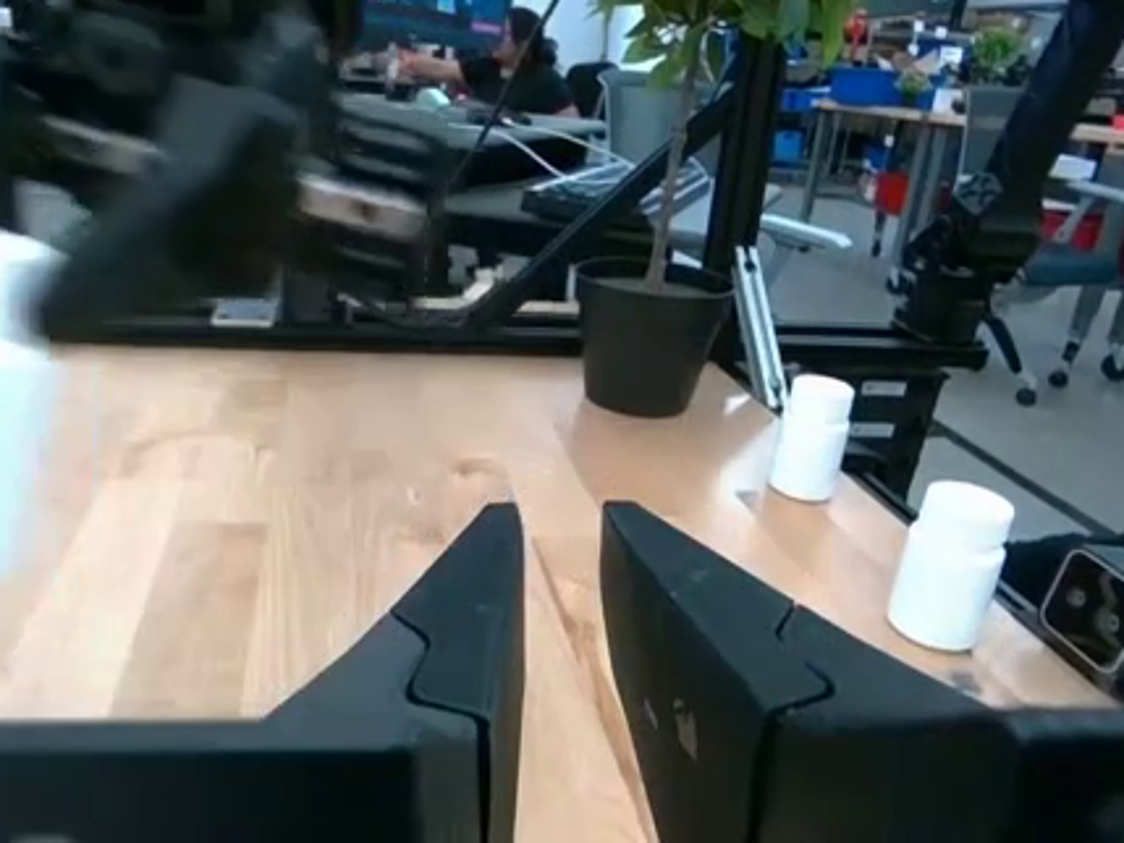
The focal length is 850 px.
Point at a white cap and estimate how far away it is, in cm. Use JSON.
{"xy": [968, 517], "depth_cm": 37.6}
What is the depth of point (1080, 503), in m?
2.24
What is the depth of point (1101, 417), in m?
2.89
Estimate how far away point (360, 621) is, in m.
0.39
